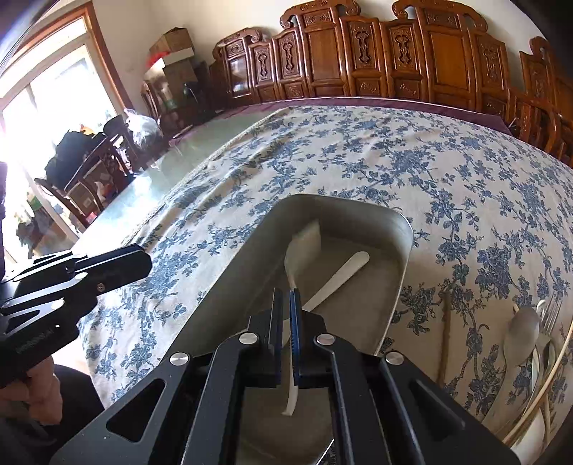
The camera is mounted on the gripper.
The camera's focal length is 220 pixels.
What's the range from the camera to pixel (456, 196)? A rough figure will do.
around 214 mm
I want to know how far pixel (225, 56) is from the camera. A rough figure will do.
around 1232 mm
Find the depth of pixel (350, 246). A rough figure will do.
around 204 mm
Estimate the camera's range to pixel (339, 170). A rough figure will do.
around 305 mm
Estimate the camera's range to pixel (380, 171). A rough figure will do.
around 276 mm
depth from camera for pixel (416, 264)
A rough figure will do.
around 177 mm
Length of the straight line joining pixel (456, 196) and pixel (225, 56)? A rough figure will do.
around 1860 mm
